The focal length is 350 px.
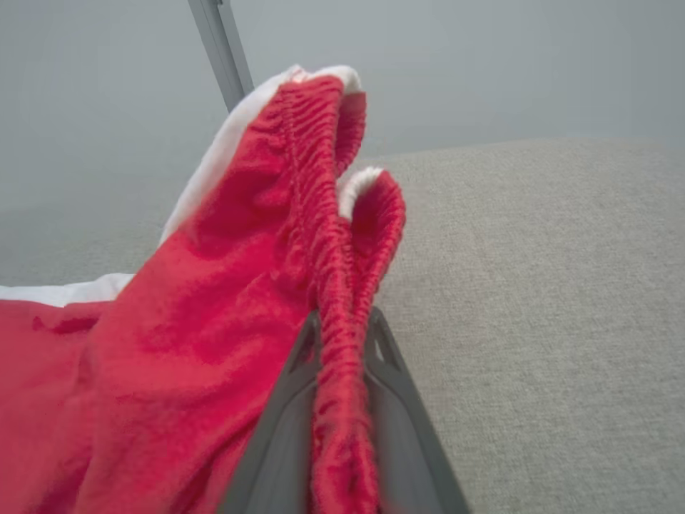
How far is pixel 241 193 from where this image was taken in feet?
0.41

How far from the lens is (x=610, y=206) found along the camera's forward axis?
0.790ft

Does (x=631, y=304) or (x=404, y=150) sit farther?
(x=404, y=150)

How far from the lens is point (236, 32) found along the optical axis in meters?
0.53

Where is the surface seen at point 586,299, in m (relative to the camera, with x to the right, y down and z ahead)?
(0.128, 0.022, 0.182)

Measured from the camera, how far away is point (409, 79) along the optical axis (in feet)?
1.85

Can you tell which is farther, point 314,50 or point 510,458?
point 314,50

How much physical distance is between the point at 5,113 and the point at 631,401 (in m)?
0.93

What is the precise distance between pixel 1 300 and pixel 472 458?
11.78 inches

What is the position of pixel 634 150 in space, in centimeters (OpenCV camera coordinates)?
(25.2, -9.2, 30.7)

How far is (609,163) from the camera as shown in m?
0.29

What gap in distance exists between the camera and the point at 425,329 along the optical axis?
17.8 cm

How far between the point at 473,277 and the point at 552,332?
50 mm

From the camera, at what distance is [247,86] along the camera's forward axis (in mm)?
582

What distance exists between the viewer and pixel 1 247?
30.9 cm

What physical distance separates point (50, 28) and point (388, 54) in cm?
51.6

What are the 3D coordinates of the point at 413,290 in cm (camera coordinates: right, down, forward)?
(4.0, 1.9, 19.9)

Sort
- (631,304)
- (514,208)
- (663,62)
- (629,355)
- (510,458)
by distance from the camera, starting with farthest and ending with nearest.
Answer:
(663,62) > (514,208) > (631,304) > (629,355) > (510,458)

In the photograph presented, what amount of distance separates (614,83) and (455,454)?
661 millimetres

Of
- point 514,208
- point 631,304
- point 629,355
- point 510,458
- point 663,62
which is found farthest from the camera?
point 663,62

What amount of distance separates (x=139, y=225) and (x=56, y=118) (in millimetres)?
527

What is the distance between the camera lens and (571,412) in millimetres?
140

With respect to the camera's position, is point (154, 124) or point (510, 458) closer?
point (510, 458)
